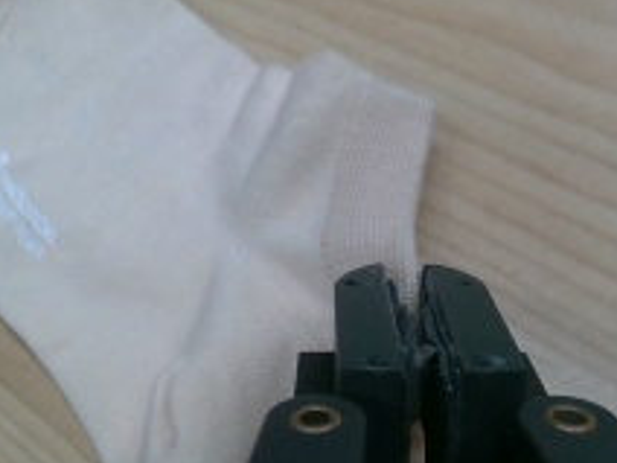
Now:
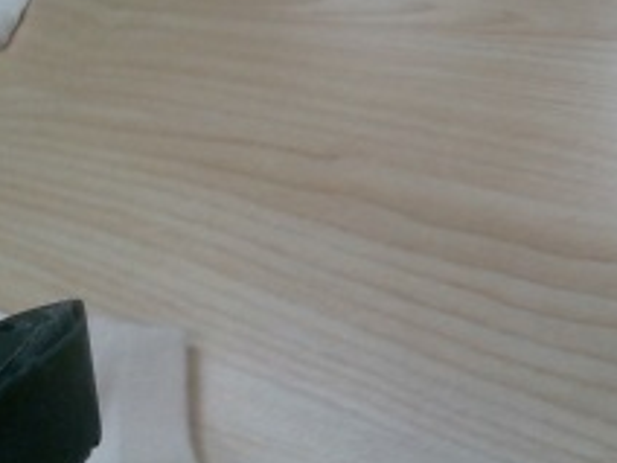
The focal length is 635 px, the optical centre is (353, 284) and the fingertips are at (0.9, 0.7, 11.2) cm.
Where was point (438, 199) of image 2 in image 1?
[596, 50]
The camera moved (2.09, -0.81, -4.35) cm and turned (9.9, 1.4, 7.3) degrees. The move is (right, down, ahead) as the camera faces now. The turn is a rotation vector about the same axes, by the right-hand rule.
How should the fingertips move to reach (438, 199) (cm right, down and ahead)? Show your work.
Same point in image 1: (596, 50)
Lens distortion: small
With the camera's turn undone = (596, 50) rotated by (-9.9, -1.4, -7.3) degrees = (544, 144)
Shift in x = 544 - 438 = 106 px
Pixels from centre = 544 - 353 = 191 px
Depth = (focal length * move right - pixels from centre * move ahead) / shift = (635 * 2.09 - 191 * (-4.35)) / 106 = (1327.15 - (-830.85)) / 106 = 2158 / 106 = 20.4 cm
Right of the camera = (x - centre x) * depth / focal length = (438 - 353) * 20.4 / 635 = 2.7 cm
Down from the camera = (y - centre y) * depth / focal length = (199 - 284) * 20.4 / 635 = -2.7 cm
Offset = (right, down, depth) - fingertips = (2.7, -2.7, 20.4) - (0.9, 0.7, 11.2) = (1.8, -3.4, 9.2) cm
Between the fingers? no
